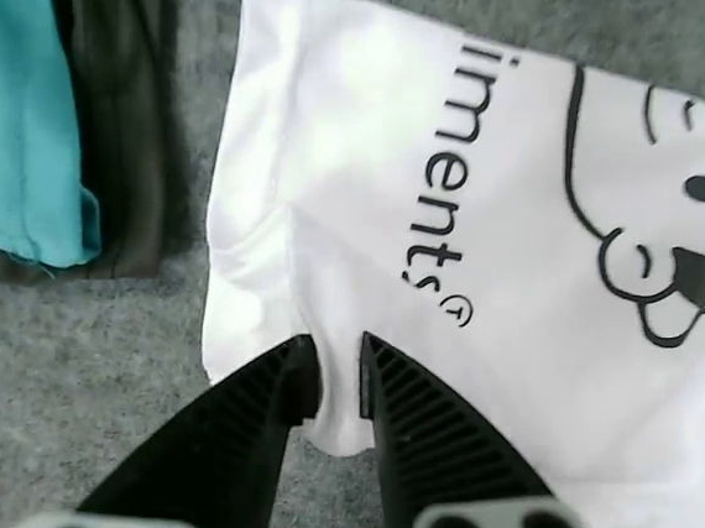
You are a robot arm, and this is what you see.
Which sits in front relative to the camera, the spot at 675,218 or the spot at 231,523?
Between the spot at 675,218 and the spot at 231,523, the lens is nearest to the spot at 231,523.
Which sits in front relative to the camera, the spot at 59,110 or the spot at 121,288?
Between the spot at 59,110 and the spot at 121,288, the lens is nearest to the spot at 59,110.
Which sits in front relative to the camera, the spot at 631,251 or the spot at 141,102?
Between the spot at 631,251 and the spot at 141,102, the lens is nearest to the spot at 141,102.
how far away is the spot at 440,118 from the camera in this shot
The spot at 440,118 has a depth from the camera of 16.5 cm.
